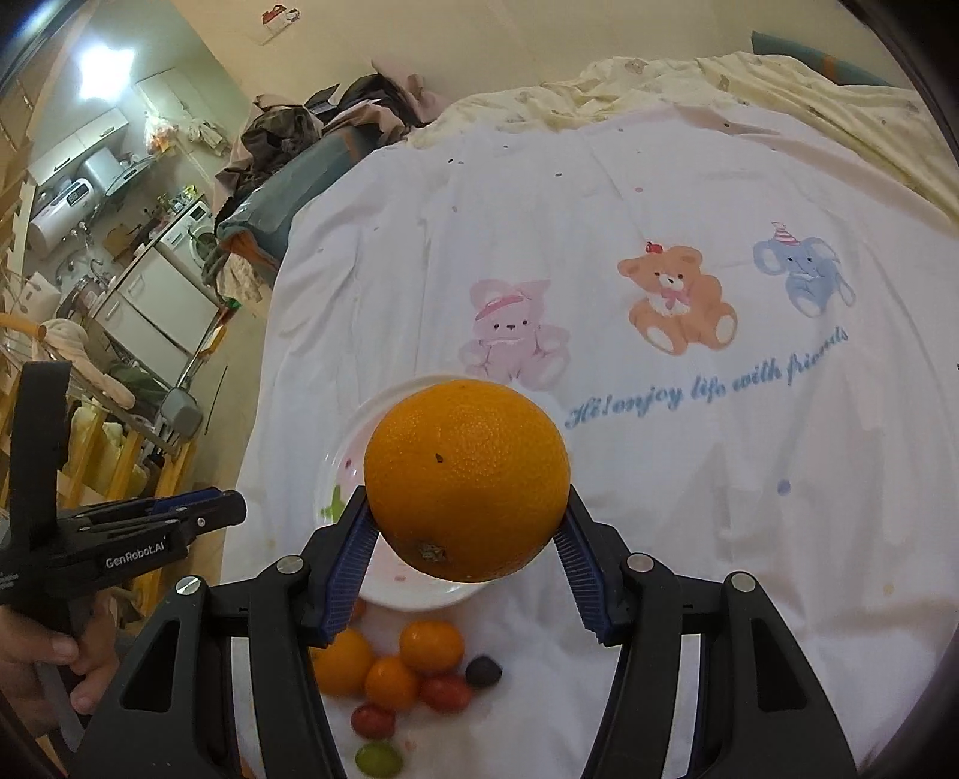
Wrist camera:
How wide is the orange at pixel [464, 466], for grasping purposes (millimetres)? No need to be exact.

60

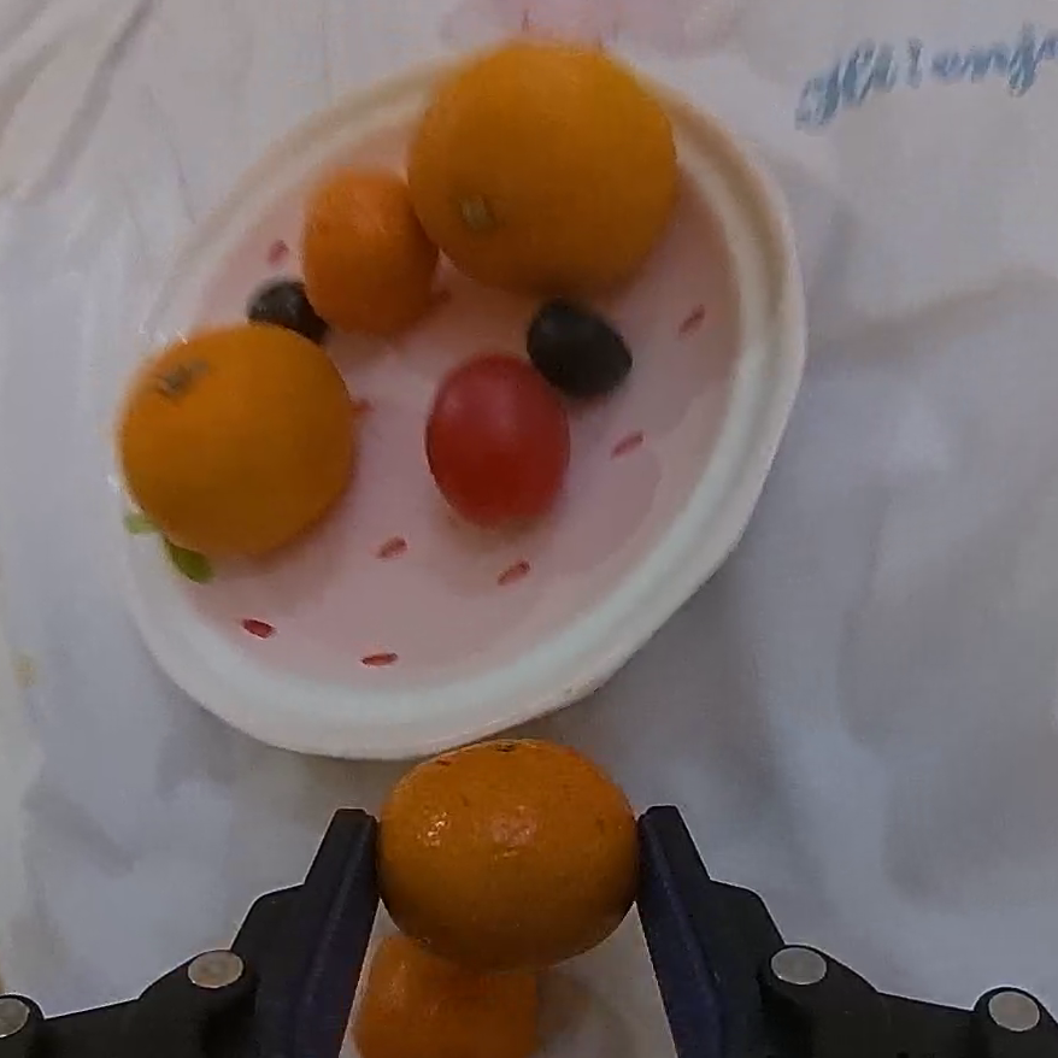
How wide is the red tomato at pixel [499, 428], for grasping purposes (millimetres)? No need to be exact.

31

